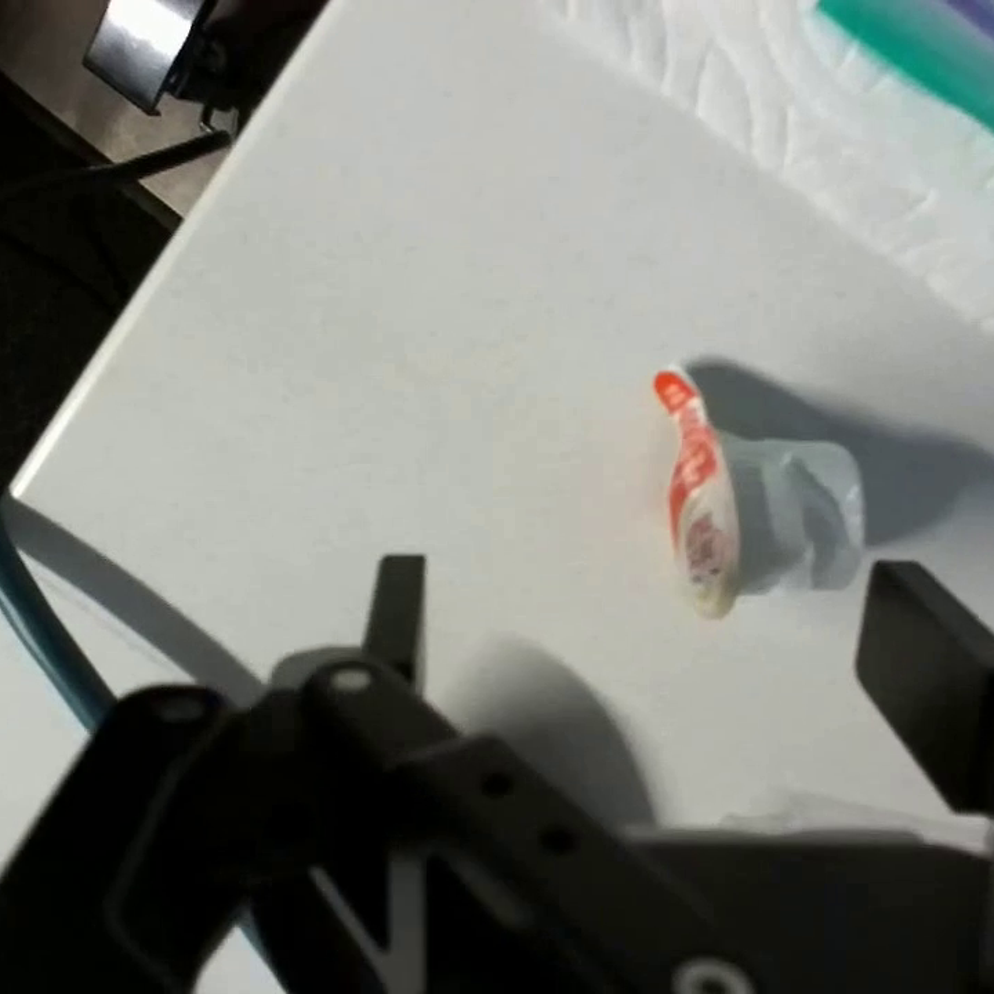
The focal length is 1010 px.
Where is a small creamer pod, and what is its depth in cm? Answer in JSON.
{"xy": [780, 518], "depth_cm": 17.0}
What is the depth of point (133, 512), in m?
0.212
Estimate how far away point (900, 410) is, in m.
0.192
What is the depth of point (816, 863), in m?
0.092
